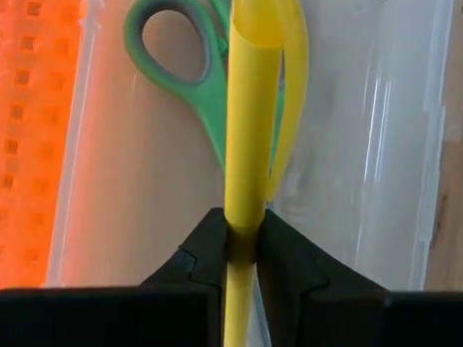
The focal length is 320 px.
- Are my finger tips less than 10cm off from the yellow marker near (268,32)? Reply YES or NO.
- YES
